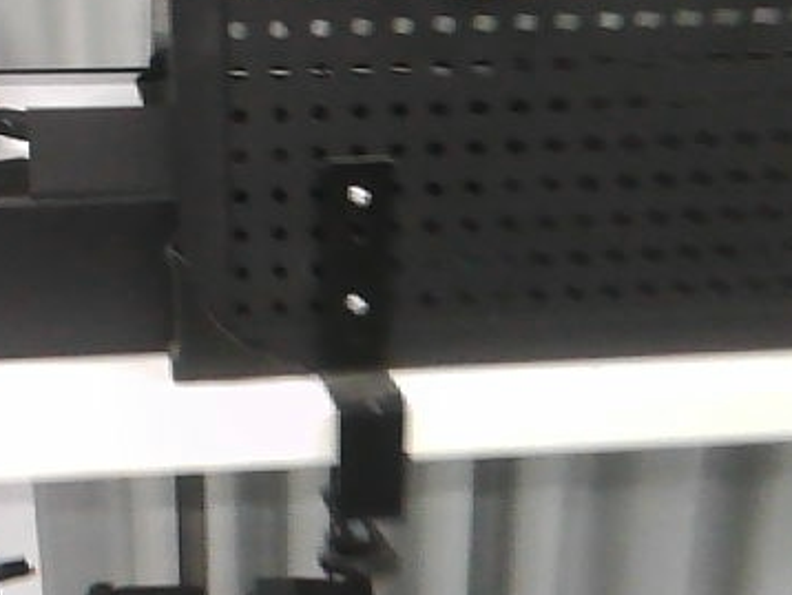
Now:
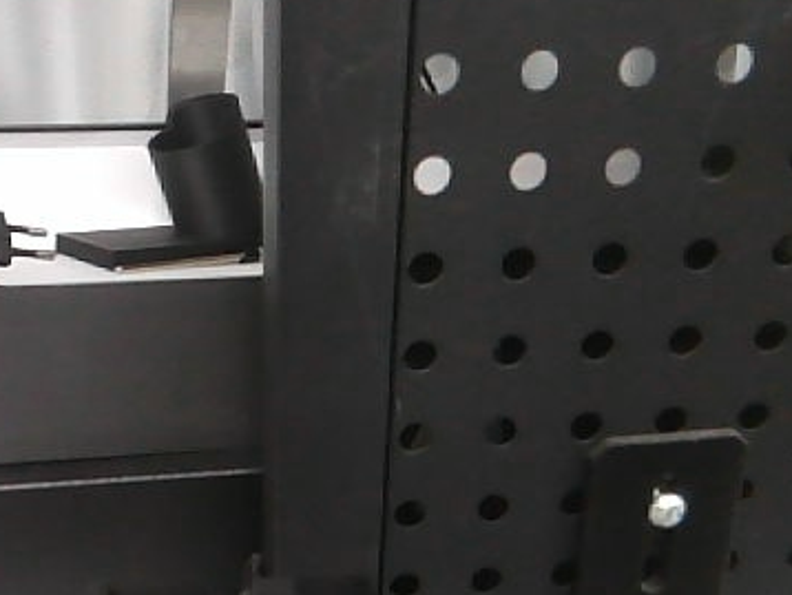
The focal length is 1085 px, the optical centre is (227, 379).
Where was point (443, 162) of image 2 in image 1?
[241, 24]
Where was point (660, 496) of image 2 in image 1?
[357, 190]
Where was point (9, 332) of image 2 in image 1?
[51, 131]
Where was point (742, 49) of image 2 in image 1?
out of view
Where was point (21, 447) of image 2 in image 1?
[57, 186]
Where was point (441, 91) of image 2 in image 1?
out of view
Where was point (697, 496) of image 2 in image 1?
[375, 191]
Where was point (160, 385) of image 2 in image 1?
[127, 158]
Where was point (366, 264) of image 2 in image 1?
[210, 71]
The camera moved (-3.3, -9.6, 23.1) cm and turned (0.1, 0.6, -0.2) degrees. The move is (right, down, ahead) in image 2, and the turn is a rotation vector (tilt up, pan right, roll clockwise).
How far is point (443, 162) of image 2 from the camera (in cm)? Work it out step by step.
Same point in image 1: (241, 24)
Lens distortion: small
Without the rotation = (241, 24) rotated by (-0.1, -0.6, 0.2) degrees = (231, 26)
Disparity in x = 231 − 443 = -212 px
Pixels from centre = 231 − 227 = 4 px
Depth = (focal length × move right − pixels from centre × move ahead) ÷ disparity = (1085 × (-3.3) − 4 × 23.1) ÷ (-212) = (-3580.5 − 92.4) ÷ (-212) = -3672.9 ÷ (-212) = 17.3 cm
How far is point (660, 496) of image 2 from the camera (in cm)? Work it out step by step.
Same point in image 1: (357, 190)
Lens distortion: small
Without the rotation = (357, 190) rotated by (-0.1, -0.6, 0.2) degrees = (346, 193)
Disparity in x = 346 − 660 = -314 px
Pixels from centre = 346 − 227 = 119 px
Depth = (focal length × move right − pixels from centre × move ahead) ÷ disparity = (1085 × (-3.3) − 119 × 23.1) ÷ (-314) = (-3580.5 − 2748.9) ÷ (-314) = -6329.4 ÷ (-314) = 20.2 cm
